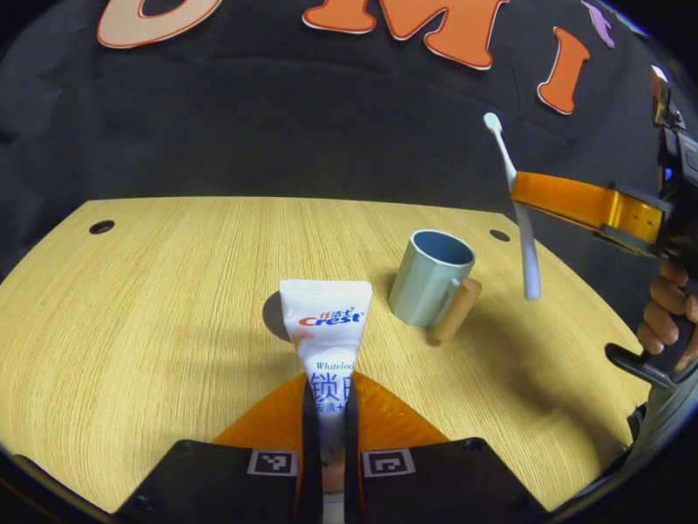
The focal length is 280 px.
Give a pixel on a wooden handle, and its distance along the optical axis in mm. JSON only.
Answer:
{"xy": [457, 309], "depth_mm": 278}

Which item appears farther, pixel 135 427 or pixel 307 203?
pixel 307 203

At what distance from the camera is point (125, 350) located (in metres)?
0.216

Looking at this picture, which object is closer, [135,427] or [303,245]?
[135,427]

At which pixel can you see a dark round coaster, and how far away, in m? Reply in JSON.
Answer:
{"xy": [271, 316], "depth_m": 0.310}

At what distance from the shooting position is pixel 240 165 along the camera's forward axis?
0.498m

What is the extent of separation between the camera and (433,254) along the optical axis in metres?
0.355

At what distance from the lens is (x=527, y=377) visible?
27.7cm

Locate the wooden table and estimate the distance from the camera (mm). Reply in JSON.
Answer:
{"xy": [137, 309], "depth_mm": 268}

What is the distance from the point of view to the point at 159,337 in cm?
24.4

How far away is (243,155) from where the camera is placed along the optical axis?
482 mm

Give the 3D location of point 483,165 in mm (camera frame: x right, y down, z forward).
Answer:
(345, -273, 610)

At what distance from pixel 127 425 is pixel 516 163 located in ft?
2.954

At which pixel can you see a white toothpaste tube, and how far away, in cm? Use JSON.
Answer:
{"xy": [326, 325], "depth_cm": 13.4}

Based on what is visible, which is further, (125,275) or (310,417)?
(125,275)

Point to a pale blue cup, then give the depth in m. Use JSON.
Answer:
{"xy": [429, 279], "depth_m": 0.303}

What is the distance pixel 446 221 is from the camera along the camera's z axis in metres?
0.630

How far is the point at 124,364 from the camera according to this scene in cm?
20.1

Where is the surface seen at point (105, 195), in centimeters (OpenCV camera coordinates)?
(-55.5, -17.0, 43.8)

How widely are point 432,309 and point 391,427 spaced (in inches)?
9.43

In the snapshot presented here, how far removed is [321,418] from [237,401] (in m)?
0.150

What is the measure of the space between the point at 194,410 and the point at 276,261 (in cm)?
26.8

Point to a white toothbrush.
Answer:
[522, 222]
